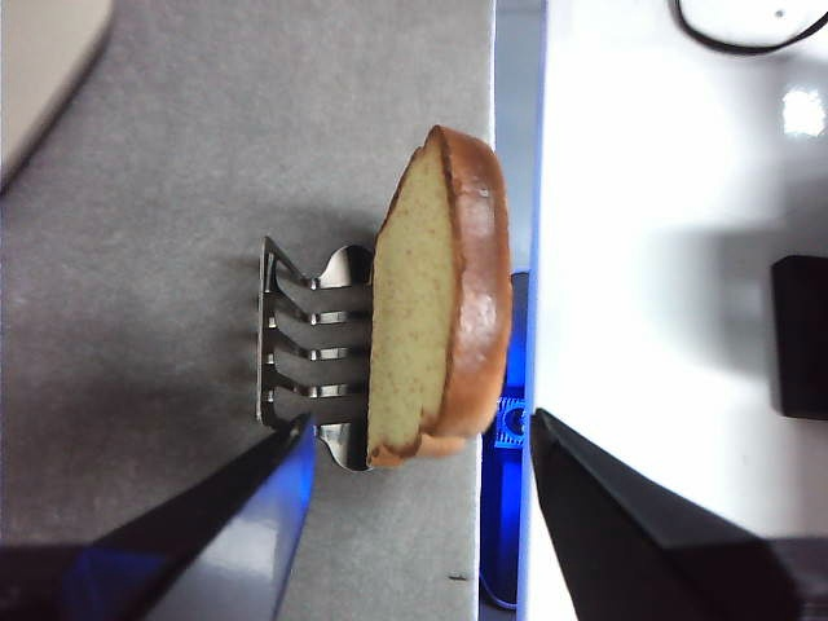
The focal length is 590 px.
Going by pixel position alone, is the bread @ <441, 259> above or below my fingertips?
The bread @ <441, 259> appears above the fingertips in the picture.
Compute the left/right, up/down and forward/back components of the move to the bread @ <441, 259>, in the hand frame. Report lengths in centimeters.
Shift 0.4 centimetres right, 2.4 centimetres up and 6.5 centimetres forward.
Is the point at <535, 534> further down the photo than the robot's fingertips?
Yes.
